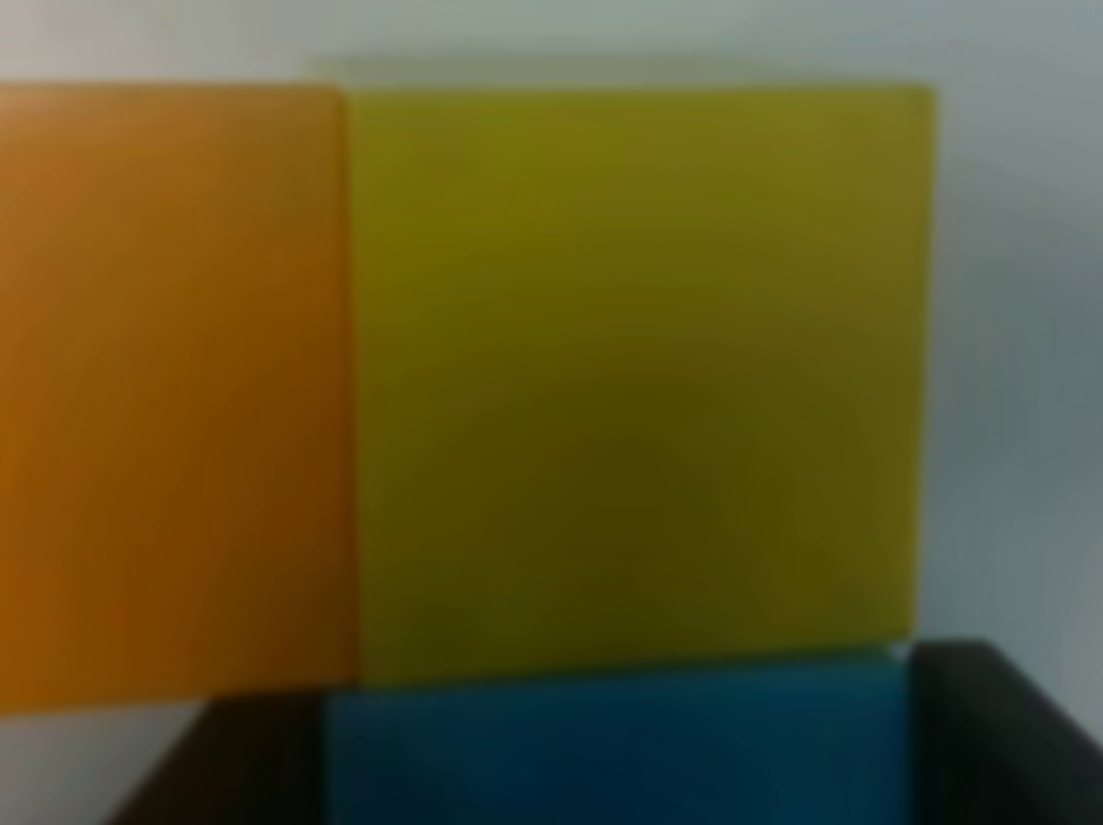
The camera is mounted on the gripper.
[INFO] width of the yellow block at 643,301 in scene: 3.8 centimetres.
